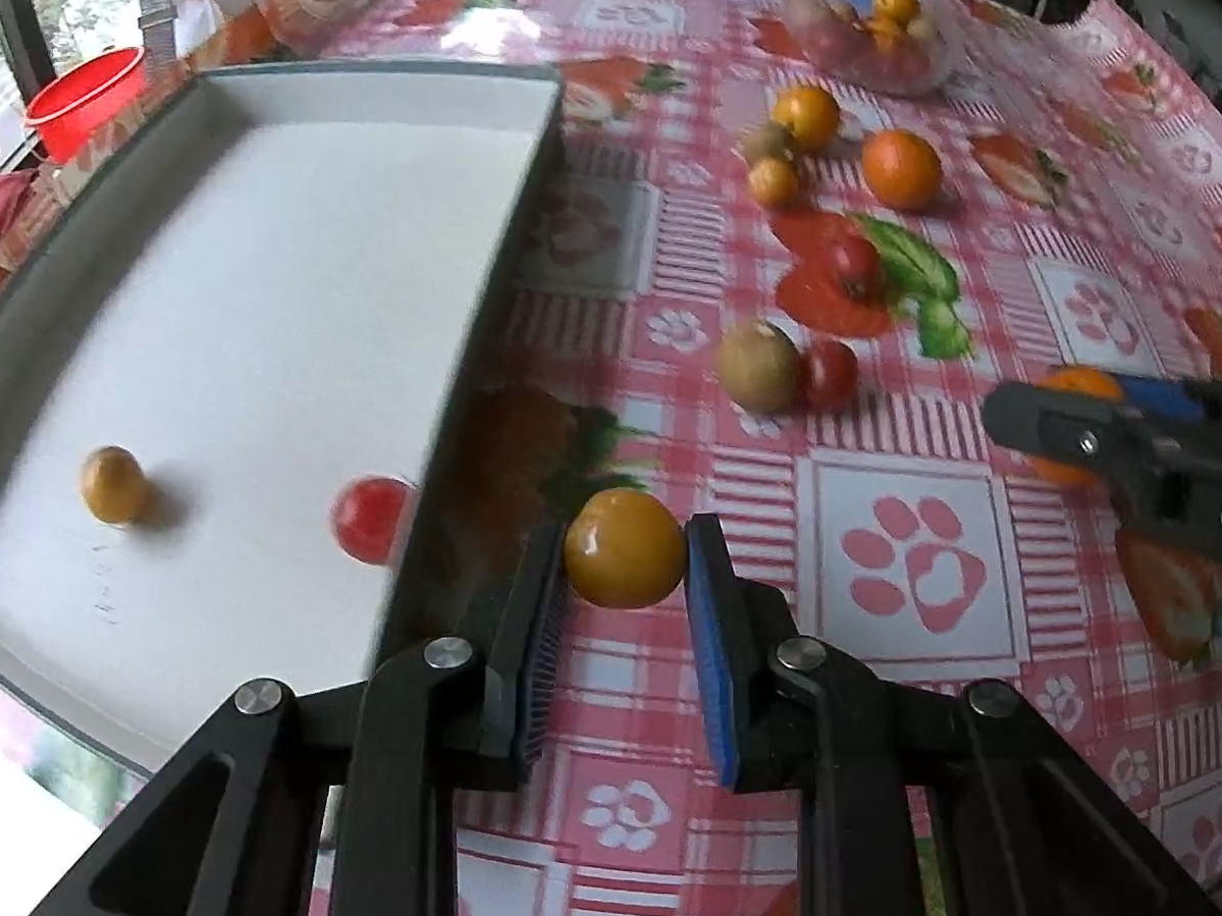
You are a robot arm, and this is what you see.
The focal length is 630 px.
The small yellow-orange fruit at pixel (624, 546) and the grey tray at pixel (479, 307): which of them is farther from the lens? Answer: grey tray
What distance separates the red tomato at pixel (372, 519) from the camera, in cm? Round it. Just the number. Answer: 14
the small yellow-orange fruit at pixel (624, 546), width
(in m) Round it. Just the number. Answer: 0.02
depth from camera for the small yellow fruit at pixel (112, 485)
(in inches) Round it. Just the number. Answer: 5
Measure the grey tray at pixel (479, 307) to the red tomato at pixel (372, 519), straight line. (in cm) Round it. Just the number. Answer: 7
